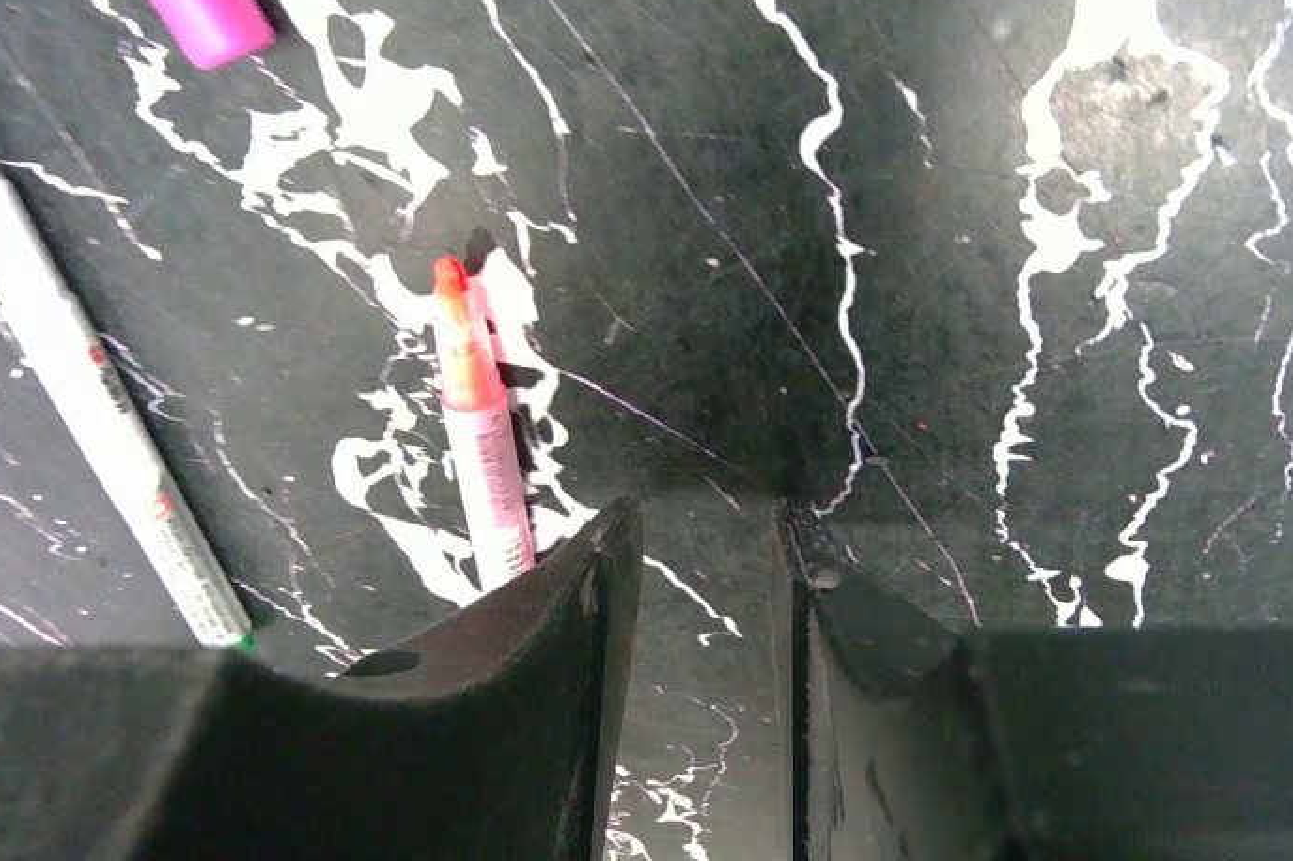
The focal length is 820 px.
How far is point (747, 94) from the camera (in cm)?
10.9
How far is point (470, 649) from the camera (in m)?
0.078
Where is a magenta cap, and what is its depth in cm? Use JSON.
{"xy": [224, 14], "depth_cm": 10.4}
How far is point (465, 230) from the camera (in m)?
0.127
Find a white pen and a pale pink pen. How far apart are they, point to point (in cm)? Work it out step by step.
White pen: pixel (47, 320), depth ≈ 14.1 cm
Pale pink pen: pixel (480, 427), depth ≈ 14.3 cm
Offset in the image plane ≈ 7.8 cm
Depth offset = 14.3 - 14.1 = 0.2 cm
Straight-line distance = √(offset in the image plane² + depth offset²) = √(7.8² + 0.2²) = 7.8 cm
